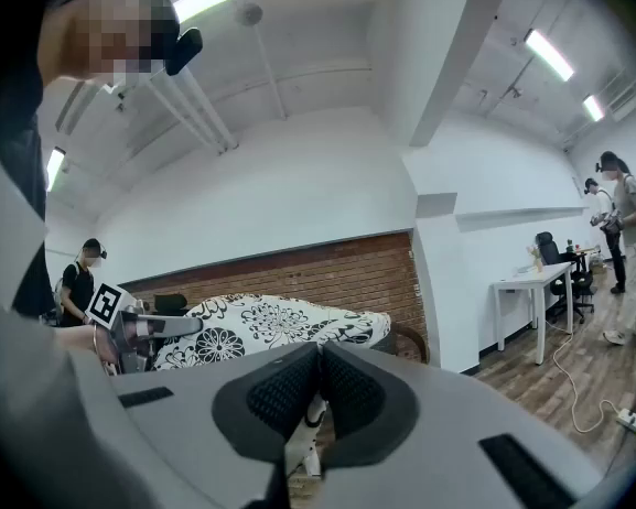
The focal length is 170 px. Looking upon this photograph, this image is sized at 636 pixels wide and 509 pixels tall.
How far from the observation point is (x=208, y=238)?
134.5 centimetres

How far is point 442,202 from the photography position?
1.07m

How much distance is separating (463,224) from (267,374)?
171.3cm

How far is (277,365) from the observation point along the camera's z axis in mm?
72

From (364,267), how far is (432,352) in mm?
882

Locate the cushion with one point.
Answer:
[270, 320]

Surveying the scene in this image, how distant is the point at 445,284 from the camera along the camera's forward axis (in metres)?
1.00

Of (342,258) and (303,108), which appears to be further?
(303,108)

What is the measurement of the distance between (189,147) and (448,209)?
2945 millimetres

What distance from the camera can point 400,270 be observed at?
1227 millimetres

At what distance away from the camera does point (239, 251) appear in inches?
50.30

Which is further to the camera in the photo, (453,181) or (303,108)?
(303,108)

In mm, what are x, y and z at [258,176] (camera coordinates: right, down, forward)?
(-514, -672, 1342)

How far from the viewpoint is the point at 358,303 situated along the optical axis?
1213 mm

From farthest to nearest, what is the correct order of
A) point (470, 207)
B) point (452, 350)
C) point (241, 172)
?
point (241, 172), point (470, 207), point (452, 350)

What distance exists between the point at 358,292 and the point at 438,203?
0.92 meters

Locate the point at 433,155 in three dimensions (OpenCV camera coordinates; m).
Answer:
(0.902, -0.790, 1.053)

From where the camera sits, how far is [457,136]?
115.0 centimetres
